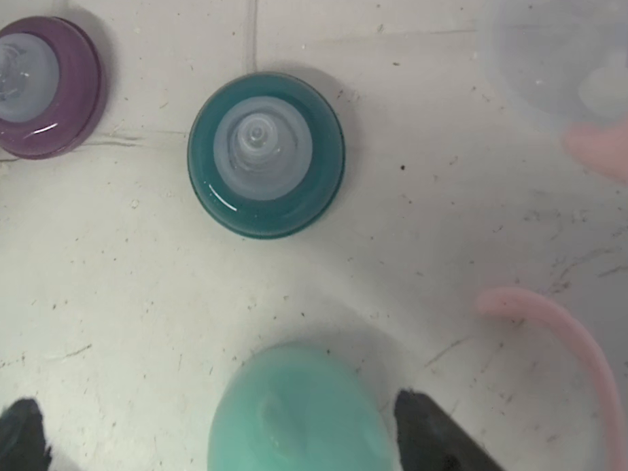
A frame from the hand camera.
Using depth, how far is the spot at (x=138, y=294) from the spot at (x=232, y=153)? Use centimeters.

7.8

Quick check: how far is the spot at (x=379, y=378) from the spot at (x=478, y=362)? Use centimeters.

3.8

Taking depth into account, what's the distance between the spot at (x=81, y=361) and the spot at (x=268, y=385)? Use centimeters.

9.5

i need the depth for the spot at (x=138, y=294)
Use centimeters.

20.4

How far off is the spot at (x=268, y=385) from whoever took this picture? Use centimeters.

16.9

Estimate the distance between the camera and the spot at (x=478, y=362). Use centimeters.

20.4

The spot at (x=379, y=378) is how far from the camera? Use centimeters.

20.3

